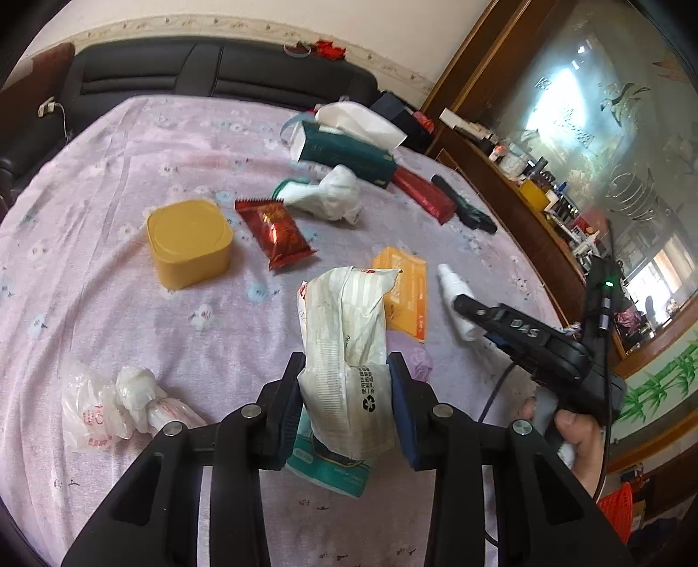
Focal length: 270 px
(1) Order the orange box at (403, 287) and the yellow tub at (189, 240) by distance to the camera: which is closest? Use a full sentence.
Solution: Comparing the orange box at (403, 287) and the yellow tub at (189, 240), the smaller distance from the camera belongs to the yellow tub.
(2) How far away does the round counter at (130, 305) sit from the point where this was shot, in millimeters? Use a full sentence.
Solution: The round counter at (130, 305) lies at roughly 147 millimeters from the camera.
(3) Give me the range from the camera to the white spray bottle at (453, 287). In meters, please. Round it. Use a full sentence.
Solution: The white spray bottle at (453, 287) lies at roughly 0.27 meters from the camera.
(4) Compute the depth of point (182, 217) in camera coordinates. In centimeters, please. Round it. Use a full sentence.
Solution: The camera sees point (182, 217) at a depth of 18 centimeters.
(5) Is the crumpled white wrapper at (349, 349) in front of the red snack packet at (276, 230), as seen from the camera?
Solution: Yes.
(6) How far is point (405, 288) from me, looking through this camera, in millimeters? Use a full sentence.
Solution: From where the picture was taken, point (405, 288) is about 244 millimeters away.
